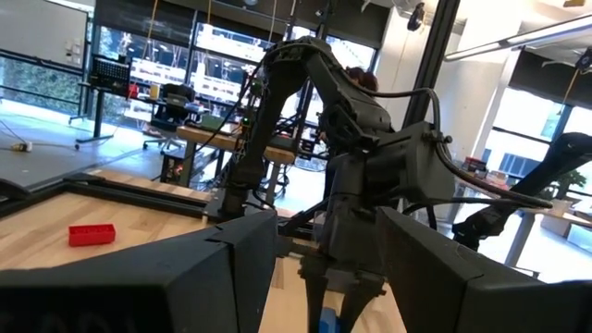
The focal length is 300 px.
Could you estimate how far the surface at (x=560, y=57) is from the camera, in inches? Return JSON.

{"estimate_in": 162.6}

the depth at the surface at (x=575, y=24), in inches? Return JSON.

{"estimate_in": 102.6}

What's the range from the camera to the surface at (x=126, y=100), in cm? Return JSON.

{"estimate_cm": 387.5}

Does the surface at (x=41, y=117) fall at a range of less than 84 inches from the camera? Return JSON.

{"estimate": false}

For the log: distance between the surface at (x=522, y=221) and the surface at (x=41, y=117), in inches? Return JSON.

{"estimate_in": 240.4}

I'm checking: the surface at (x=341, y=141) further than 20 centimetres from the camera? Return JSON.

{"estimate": true}

